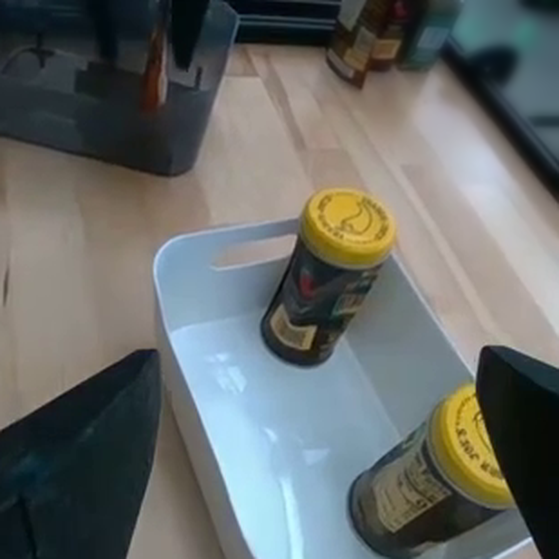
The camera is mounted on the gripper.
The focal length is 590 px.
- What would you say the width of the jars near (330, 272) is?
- Approx. 4.7 cm.
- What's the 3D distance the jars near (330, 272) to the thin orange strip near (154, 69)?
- Approx. 20.6 cm.
